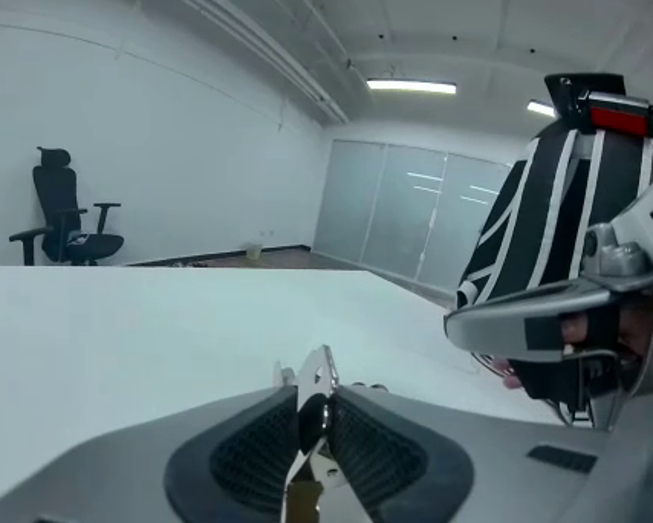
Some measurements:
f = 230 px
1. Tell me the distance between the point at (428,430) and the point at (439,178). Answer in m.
4.370 m.
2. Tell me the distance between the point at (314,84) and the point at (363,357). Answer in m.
3.797 m.
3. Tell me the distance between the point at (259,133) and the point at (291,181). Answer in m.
1.065 m.
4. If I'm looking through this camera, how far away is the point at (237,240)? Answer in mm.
3196 mm.
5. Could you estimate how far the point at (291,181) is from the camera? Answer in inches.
152.9 in.
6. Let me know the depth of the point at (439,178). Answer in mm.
3697 mm.
